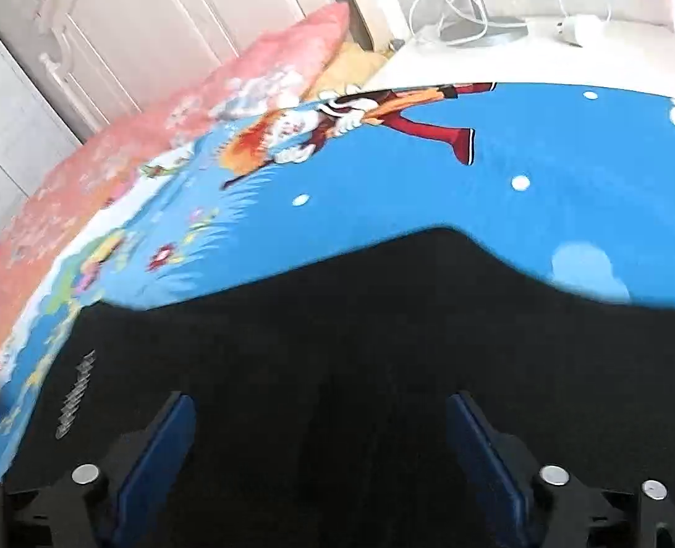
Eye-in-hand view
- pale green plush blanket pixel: No pale green plush blanket in this image.
